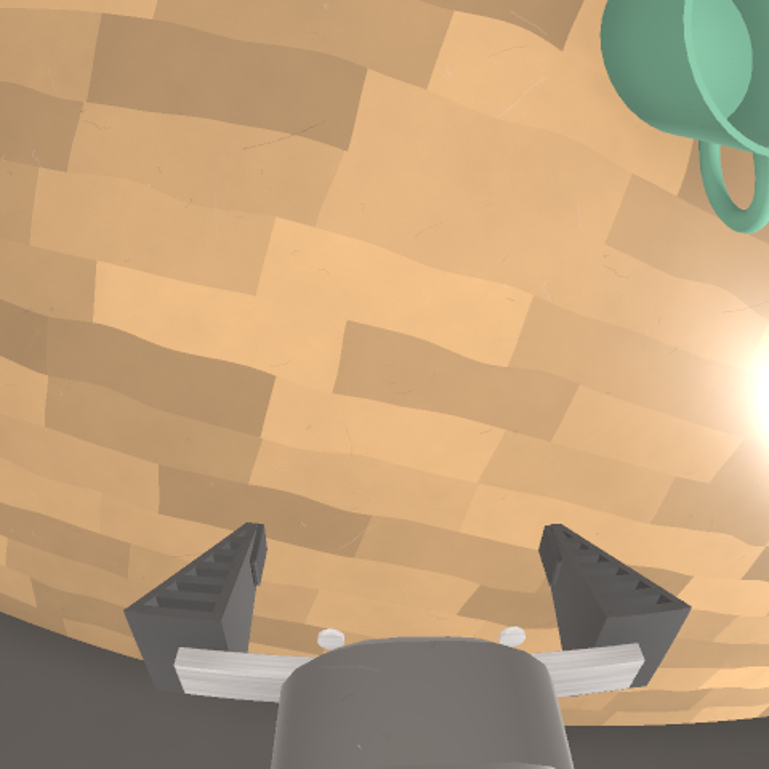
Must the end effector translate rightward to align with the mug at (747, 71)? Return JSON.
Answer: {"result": true}
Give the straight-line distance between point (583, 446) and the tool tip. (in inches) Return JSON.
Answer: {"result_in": 7.6}
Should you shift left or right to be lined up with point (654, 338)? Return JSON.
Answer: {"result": "right"}
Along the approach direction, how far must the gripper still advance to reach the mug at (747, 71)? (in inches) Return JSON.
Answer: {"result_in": 5.3}
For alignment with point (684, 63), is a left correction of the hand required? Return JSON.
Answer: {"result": false}
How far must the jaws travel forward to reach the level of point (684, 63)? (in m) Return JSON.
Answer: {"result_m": 0.068}
